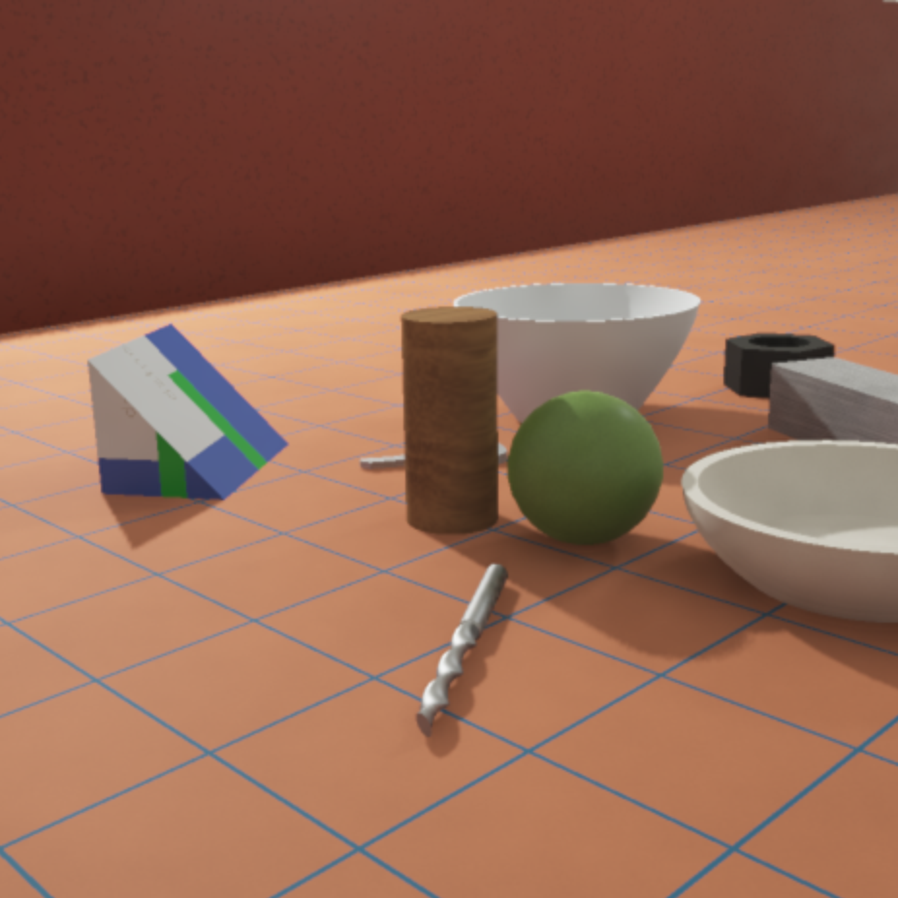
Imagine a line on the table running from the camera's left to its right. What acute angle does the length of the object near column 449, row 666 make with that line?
77 degrees.
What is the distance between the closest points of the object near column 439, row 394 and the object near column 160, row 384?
62 millimetres.
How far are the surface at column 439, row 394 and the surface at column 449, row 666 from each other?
100 millimetres.
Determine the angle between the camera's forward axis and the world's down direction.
74 degrees.
